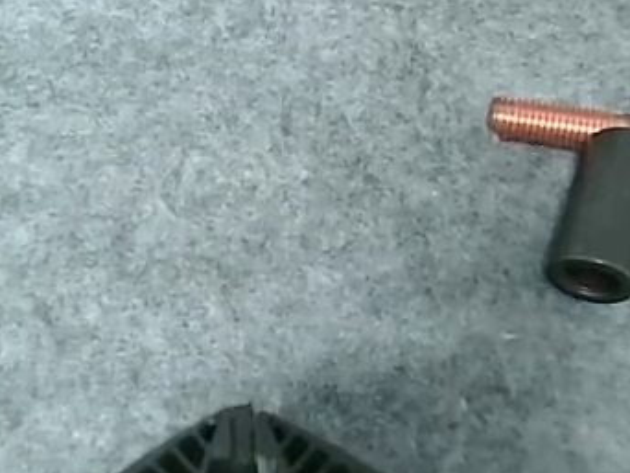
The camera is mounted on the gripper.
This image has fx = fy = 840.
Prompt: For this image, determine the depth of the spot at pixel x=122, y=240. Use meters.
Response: 0.158 m from the camera.

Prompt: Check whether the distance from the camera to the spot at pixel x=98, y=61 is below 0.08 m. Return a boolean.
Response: false

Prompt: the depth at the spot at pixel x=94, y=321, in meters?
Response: It's 0.152 m away.

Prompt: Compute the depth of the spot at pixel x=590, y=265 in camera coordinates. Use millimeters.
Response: 151 mm.

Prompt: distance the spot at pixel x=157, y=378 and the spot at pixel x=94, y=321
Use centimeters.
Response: Roughly 1.6 cm in a straight line.

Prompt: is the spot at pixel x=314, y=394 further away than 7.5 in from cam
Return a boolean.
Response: false

